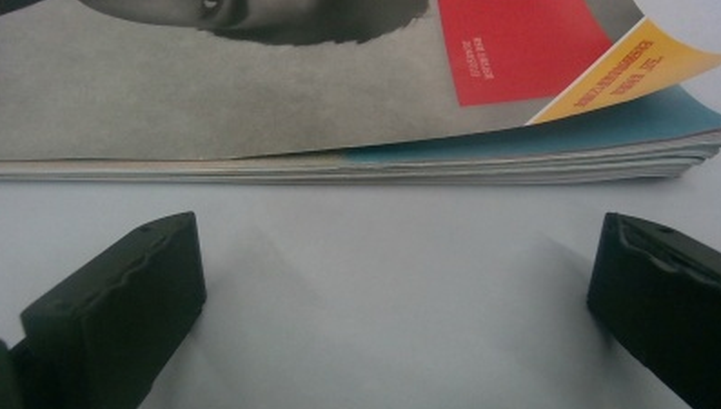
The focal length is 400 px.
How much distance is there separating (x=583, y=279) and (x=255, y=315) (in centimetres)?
8.0

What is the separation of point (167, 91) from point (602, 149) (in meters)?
0.127

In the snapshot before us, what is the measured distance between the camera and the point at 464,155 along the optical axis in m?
0.107

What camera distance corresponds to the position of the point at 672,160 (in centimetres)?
10.7

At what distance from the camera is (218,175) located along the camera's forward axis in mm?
108

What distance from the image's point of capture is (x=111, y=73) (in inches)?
4.84

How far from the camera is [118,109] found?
0.383 ft

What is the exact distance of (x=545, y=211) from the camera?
0.105 meters

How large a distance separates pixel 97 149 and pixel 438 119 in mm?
97

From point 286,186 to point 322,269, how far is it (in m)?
0.026

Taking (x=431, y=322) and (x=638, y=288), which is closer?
(x=638, y=288)

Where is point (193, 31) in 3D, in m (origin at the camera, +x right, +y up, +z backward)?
(-0.056, 0.058, -0.131)

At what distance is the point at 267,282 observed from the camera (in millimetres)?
96

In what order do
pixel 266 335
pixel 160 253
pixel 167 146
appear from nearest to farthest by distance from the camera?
1. pixel 160 253
2. pixel 266 335
3. pixel 167 146

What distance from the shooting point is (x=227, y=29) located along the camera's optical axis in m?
0.131

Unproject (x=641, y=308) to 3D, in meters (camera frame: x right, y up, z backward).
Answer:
(0.050, -0.018, -0.070)

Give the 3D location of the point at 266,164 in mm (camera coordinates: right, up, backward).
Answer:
(-26, 11, -108)

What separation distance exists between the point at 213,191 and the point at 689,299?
0.341 ft

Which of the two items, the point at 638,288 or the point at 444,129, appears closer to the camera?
the point at 638,288

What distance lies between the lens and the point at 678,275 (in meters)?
0.062

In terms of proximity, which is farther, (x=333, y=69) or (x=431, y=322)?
(x=333, y=69)

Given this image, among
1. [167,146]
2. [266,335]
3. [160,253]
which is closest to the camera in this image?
[160,253]

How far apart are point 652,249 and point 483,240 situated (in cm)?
3.8
